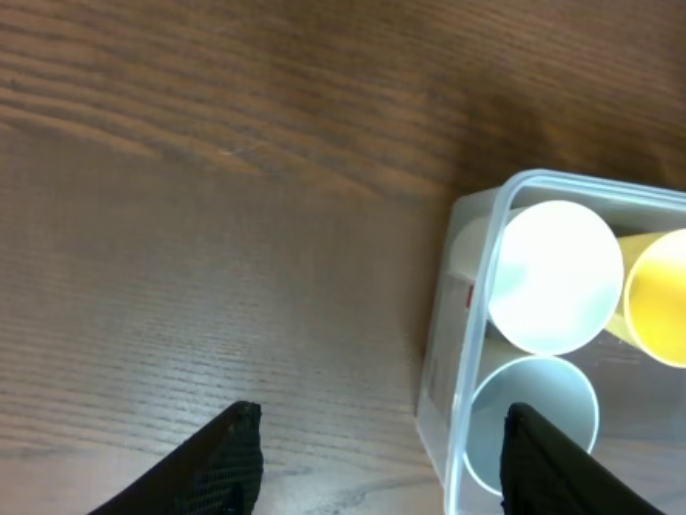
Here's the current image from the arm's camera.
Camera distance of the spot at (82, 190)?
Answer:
roughly 29.7 cm
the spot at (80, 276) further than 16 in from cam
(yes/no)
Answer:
no
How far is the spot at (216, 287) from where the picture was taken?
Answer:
roughly 31.3 cm
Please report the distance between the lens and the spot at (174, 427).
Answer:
roughly 31.8 cm
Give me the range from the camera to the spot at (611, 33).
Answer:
roughly 32.8 cm
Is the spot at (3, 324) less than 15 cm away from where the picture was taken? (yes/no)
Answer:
no
